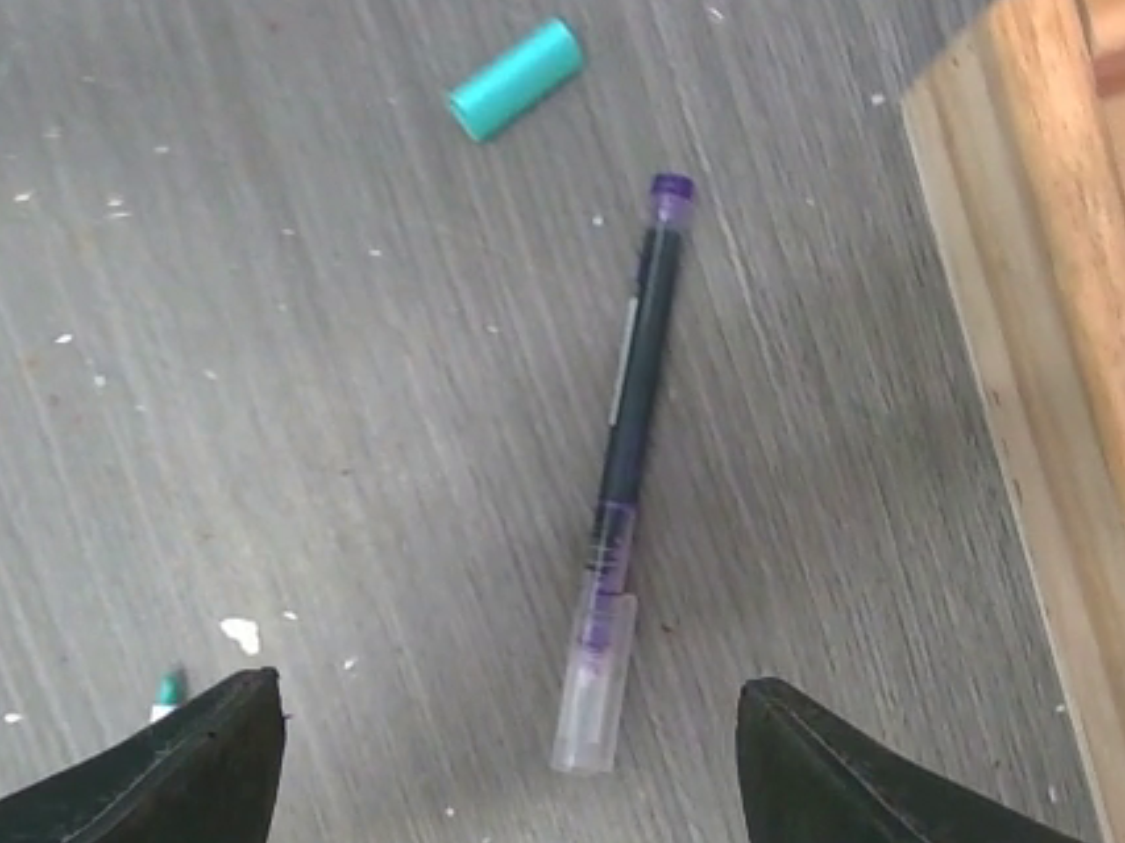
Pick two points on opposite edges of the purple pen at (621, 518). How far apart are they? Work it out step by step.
Actual size ≈ 14.0 cm
Edges: (580, 770), (679, 175)
Size in pixels = √((679 - 580)² + (770 - 175)²) = 603 px
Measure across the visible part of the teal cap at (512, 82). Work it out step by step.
Actual size ≈ 3.1 cm
Edges: (462, 122), (572, 37)
Size in pixels = √((572 - 462)² + (122 - 37)²) = 139 px
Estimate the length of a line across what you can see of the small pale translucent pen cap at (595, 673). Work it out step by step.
Actual size ≈ 4.2 cm
Edges: (580, 772), (607, 600)
Size in pixels = √((607 - 580)² + (772 - 600)²) = 174 px
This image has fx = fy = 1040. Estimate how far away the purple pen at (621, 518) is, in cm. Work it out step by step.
Depth = focal length × actual size / size in pixels = 1040 × 14.0 / 603 = 24.1 cm
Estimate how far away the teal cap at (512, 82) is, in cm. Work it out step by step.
Depth = focal length × actual size / size in pixels = 1040 × 3.1 / 139 = 23.2 cm
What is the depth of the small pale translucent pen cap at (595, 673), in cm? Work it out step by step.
Depth = focal length × actual size / size in pixels = 1040 × 4.2 / 174 = 25.1 cm
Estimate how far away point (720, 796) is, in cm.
25.7
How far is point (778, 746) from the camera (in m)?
0.126
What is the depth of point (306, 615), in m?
0.255
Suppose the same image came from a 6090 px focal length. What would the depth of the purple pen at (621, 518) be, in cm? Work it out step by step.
Depth = focal length × actual size / size in pixels = 6090 × 14.0 / 603 = 141.4 cm
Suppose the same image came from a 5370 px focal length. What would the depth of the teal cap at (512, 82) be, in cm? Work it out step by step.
Depth = focal length × actual size / size in pixels = 5370 × 3.1 / 139 = 119.8 cm
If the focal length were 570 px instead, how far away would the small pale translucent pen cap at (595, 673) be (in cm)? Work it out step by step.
Depth = focal length × actual size / size in pixels = 570 × 4.2 / 174 = 13.8 cm
